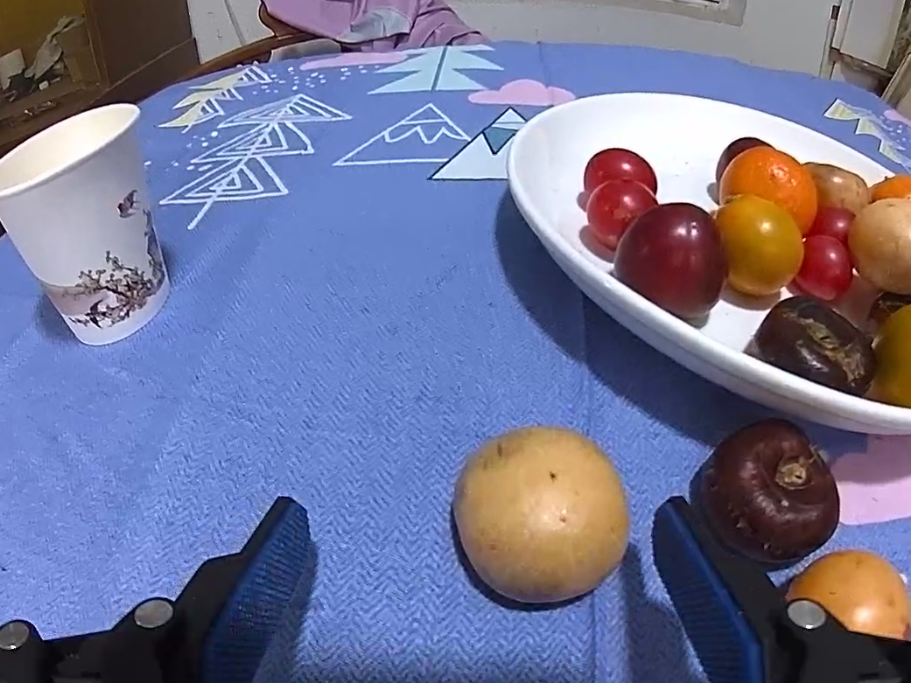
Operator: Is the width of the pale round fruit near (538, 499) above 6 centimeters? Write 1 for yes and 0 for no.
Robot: 0
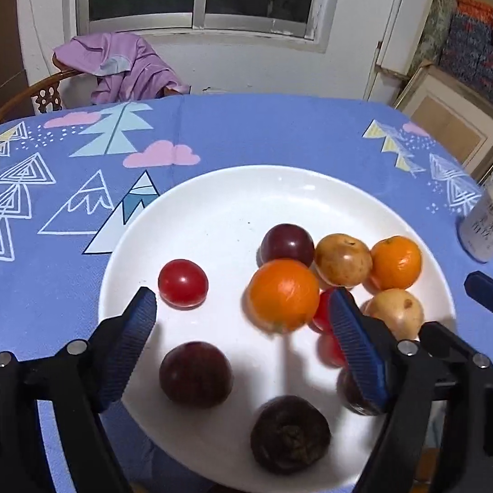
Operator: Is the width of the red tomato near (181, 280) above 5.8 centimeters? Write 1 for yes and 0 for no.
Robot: 0
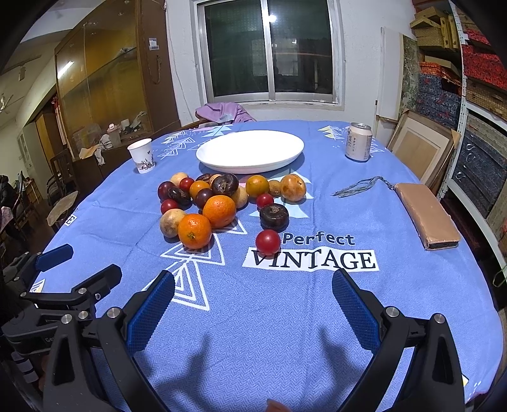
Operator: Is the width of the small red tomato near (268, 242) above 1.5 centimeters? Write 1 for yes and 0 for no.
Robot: 1
